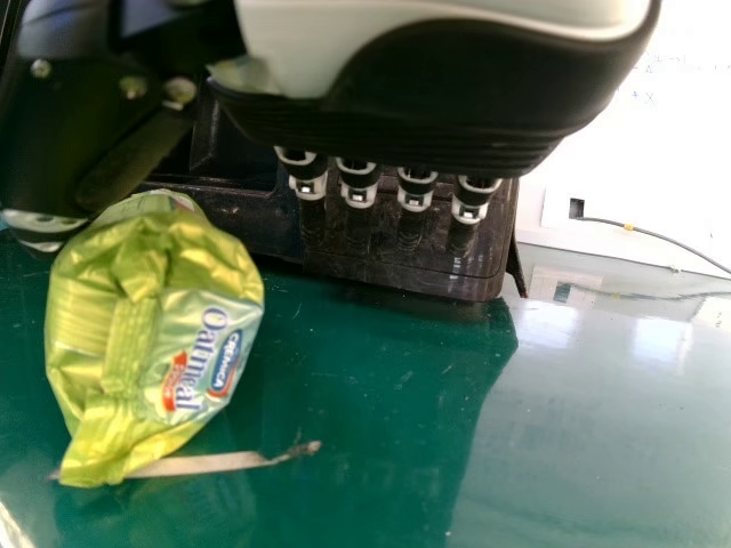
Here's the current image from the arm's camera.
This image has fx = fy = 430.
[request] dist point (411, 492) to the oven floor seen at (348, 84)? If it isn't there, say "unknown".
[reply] unknown
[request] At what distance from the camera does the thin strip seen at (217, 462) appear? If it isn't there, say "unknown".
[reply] About 0.087 m
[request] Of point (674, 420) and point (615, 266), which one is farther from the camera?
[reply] Point (615, 266)
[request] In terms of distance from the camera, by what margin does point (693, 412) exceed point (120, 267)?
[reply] About 0.052 m
